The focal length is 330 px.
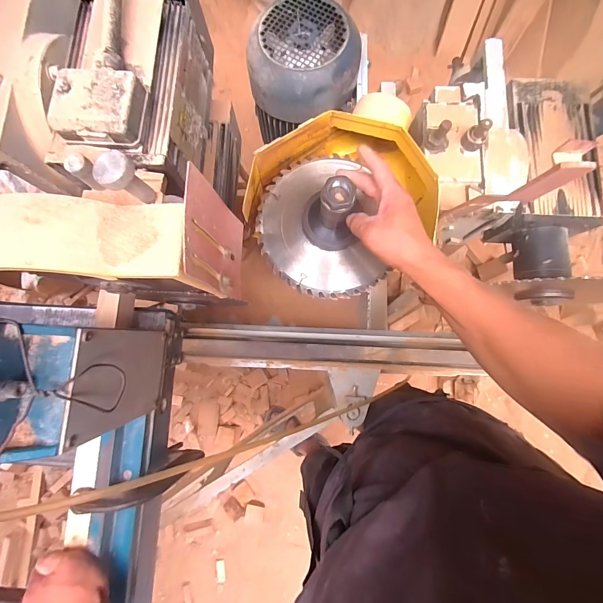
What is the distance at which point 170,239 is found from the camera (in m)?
0.27

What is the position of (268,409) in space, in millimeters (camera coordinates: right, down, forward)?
(-131, 410, 1292)

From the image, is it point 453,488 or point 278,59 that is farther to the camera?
point 278,59

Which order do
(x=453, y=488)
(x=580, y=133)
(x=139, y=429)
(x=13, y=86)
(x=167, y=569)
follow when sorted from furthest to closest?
(x=167, y=569)
(x=580, y=133)
(x=139, y=429)
(x=13, y=86)
(x=453, y=488)

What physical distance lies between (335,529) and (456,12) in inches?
70.17

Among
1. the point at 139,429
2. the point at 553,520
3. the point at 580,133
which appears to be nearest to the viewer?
the point at 553,520

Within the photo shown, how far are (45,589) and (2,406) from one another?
0.30 metres

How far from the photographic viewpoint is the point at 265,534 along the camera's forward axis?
49.64 inches

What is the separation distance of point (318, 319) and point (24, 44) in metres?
0.88

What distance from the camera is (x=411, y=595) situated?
22.8 cm

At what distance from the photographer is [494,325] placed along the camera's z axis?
1.113ft

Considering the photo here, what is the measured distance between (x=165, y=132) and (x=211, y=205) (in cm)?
13.6

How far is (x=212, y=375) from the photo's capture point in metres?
1.34

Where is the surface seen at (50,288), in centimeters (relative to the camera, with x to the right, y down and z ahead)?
(-91.8, -5.4, 116.3)

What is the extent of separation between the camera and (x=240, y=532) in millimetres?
1267

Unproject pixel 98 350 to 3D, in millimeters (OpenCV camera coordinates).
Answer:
(-228, 53, 364)

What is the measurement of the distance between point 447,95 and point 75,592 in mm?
906

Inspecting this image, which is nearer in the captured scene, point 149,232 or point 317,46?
point 149,232

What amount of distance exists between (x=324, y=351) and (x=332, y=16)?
607 millimetres

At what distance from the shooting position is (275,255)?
0.53 meters

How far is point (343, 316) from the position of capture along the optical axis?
1.06 m

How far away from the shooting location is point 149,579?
55.0 cm

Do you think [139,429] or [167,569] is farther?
[167,569]
